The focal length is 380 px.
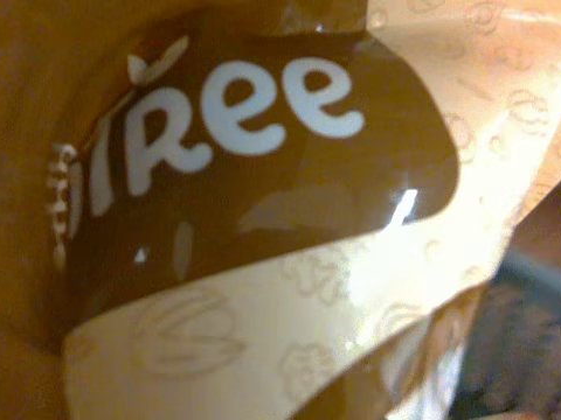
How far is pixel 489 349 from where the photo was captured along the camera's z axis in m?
0.460

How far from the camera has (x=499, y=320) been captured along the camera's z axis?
0.432 m

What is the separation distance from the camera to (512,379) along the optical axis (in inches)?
17.58

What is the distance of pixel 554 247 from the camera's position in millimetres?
778

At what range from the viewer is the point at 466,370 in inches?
19.96

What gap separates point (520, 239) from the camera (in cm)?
81.2

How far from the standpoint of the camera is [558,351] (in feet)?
1.257

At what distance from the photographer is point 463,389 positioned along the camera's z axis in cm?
52.8
